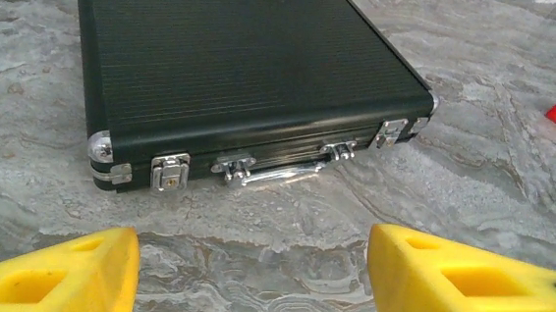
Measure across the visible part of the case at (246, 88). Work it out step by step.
Physical size ≈ 29.3 cm
Edges: (84, 88), (429, 88)
Apparent size = 429 - 84 = 345 px
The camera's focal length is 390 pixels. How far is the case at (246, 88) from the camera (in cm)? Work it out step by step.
Depth = focal length · physical size / apparent size = 390 · 29.3 / 345 = 33.1 cm
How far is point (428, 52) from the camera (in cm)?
52.2
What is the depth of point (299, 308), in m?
0.265
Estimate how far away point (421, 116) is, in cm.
34.2
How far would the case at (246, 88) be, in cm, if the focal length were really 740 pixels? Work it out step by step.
Depth = focal length · physical size / apparent size = 740 · 29.3 / 345 = 62.8 cm
